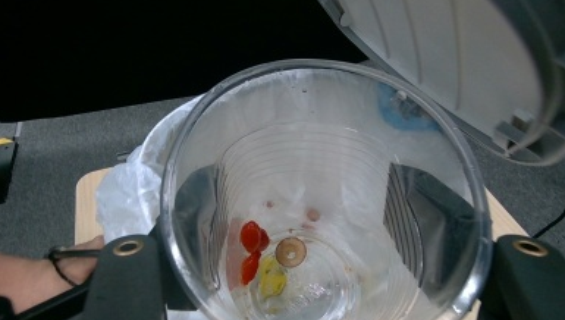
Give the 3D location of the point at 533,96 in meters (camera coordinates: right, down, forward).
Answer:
(0.104, -0.027, 0.133)

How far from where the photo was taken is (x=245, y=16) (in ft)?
3.50

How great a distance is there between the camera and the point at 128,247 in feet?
0.22

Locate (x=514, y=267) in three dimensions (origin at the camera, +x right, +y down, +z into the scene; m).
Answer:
(0.046, 0.021, 0.062)

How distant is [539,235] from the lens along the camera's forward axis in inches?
46.00

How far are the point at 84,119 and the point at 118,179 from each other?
4.741 ft

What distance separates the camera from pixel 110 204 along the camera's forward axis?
211mm

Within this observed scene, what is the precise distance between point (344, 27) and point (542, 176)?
4.960 ft

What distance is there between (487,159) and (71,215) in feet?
5.55

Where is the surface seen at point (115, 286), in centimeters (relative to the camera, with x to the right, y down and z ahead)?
(-3.0, 2.3, 5.7)

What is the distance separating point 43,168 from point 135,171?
1357 millimetres

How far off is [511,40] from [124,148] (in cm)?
141.2

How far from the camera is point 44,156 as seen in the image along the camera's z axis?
128.4cm

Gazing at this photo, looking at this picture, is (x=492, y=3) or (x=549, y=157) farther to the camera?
(x=549, y=157)

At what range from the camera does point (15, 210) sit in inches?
44.65

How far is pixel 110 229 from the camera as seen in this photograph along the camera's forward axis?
0.696ft

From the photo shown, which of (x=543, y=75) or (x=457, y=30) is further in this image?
(x=457, y=30)

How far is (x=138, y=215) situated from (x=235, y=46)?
106.7 cm

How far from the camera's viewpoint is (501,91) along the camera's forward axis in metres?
0.15

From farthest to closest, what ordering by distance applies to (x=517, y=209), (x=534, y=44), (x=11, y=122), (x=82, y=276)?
(x=11, y=122), (x=517, y=209), (x=82, y=276), (x=534, y=44)

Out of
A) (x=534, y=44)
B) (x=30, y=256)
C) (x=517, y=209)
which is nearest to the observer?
(x=534, y=44)

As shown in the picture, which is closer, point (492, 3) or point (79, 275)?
point (492, 3)

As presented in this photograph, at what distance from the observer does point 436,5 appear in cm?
14.9
